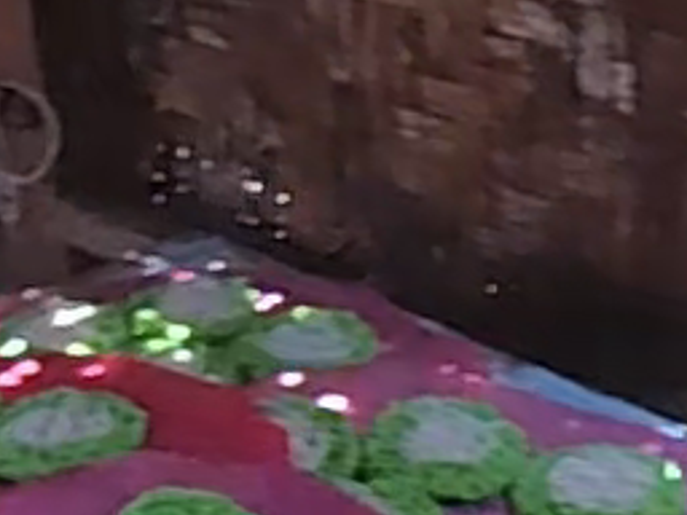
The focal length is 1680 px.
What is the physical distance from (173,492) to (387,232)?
0.53 metres

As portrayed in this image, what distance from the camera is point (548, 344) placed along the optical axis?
3.942 ft

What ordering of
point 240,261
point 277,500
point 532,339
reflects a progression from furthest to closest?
point 532,339 > point 240,261 > point 277,500

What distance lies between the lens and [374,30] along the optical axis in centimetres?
121.8

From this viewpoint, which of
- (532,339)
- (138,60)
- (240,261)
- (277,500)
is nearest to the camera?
(277,500)

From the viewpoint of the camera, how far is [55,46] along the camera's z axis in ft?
4.60

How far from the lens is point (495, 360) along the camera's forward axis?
36.49 inches

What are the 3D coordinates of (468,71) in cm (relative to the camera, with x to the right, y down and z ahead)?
(8.6, -12.9, 116.2)

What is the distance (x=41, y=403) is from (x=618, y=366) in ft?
1.48

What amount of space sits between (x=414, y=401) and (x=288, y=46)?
490mm

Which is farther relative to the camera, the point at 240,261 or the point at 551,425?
the point at 240,261

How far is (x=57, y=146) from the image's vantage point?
4.626 ft

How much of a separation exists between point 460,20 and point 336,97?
0.15m

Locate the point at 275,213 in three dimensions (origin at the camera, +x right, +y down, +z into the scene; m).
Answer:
(-0.058, -0.037, 1.422)

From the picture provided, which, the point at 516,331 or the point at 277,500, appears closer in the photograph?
the point at 277,500

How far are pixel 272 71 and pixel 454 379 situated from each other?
1.576 ft

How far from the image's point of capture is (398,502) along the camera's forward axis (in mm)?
786

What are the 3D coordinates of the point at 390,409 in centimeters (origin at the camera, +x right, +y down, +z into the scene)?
(2.4, 7.7, 86.2)

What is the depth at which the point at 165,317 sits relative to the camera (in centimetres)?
98.2

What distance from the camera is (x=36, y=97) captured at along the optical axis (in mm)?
1397

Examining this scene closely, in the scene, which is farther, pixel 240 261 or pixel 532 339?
pixel 532 339

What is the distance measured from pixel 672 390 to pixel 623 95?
0.685 feet

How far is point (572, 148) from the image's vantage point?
3.655 feet
